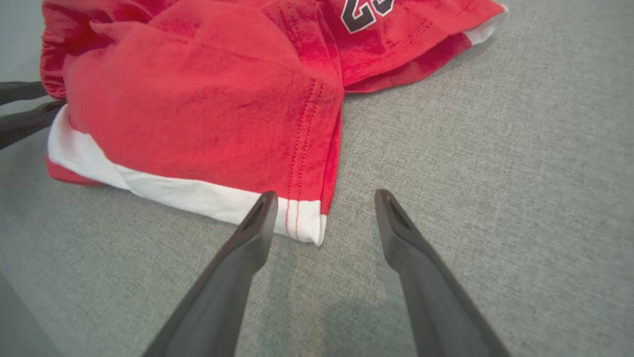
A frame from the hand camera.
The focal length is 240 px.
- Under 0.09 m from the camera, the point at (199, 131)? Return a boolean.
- false
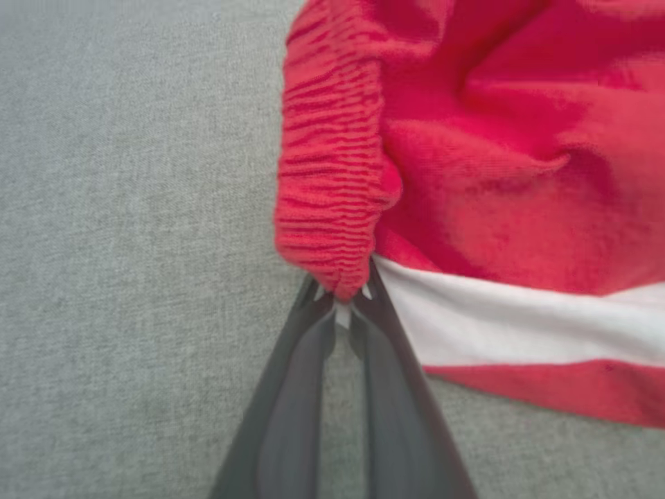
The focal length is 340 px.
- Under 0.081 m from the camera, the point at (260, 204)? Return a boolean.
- false
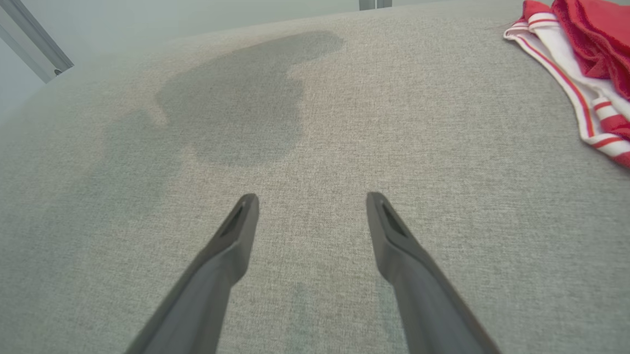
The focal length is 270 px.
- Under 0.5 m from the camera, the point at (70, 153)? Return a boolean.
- true
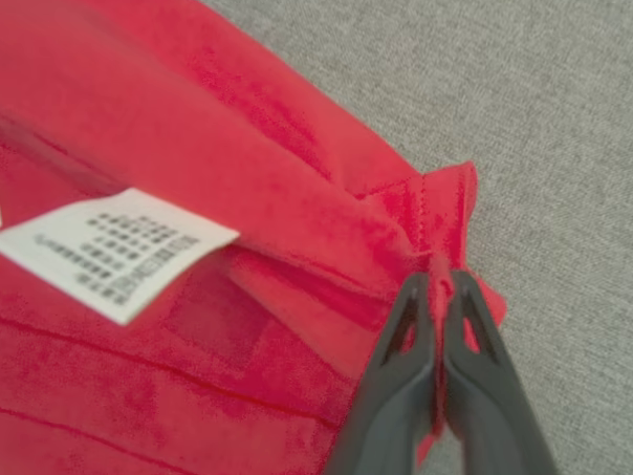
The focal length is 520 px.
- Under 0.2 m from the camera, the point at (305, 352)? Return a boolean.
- true
